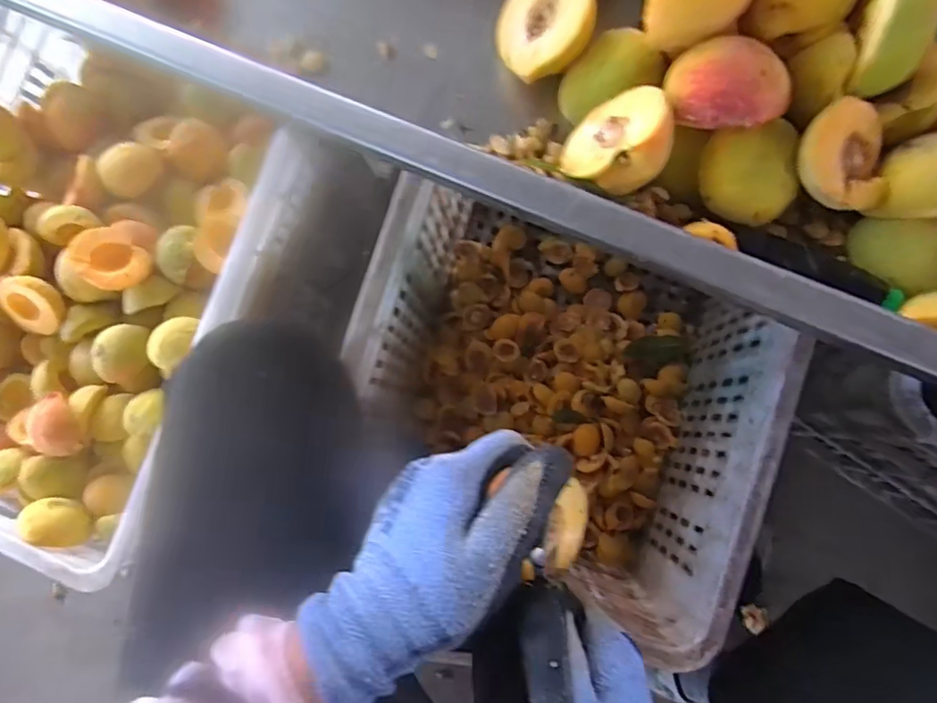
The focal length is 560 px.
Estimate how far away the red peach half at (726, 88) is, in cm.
28.1
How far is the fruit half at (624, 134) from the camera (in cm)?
31.3
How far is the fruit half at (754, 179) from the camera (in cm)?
30.7
